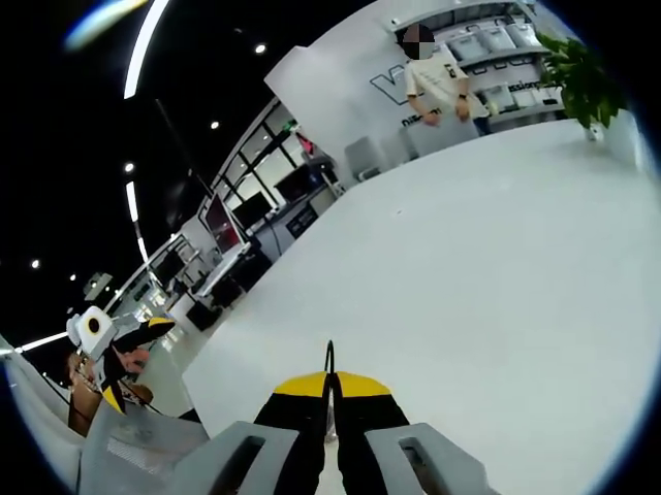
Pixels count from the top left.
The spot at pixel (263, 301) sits 544 millimetres from the camera.
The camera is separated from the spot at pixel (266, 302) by 525 millimetres.
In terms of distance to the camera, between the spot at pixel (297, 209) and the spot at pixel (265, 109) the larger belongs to the spot at pixel (265, 109).
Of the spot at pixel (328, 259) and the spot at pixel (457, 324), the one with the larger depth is the spot at pixel (328, 259).
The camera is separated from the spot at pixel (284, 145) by 3444 millimetres.
